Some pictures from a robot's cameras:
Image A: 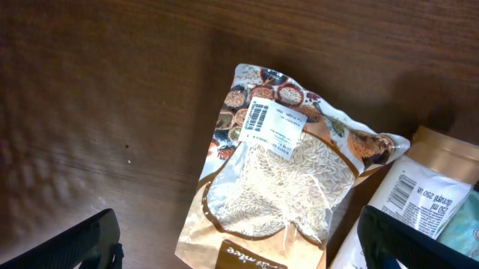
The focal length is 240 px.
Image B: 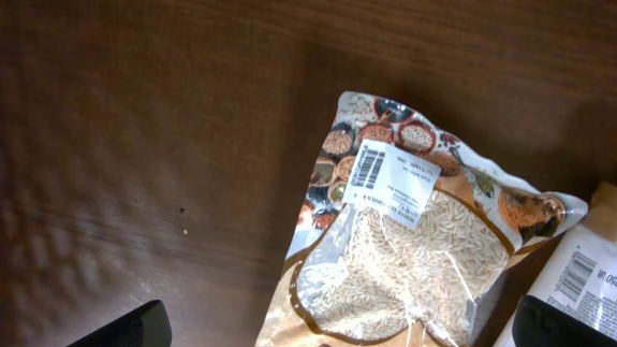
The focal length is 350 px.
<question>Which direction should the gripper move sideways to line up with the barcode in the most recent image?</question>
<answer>Right.</answer>
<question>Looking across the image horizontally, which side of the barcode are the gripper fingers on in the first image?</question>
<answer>Left.</answer>
